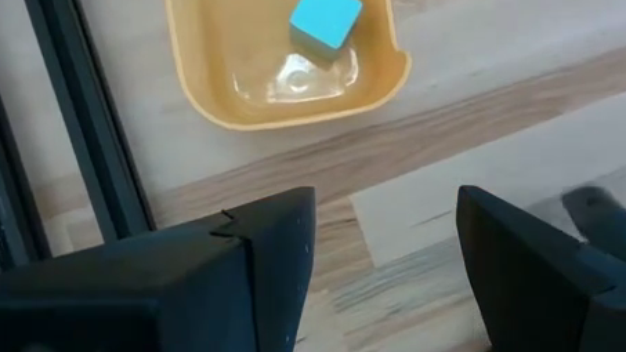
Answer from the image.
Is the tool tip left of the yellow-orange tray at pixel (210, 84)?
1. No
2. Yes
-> 1. No
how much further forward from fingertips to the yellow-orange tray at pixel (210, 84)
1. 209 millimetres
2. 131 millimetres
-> 2. 131 millimetres
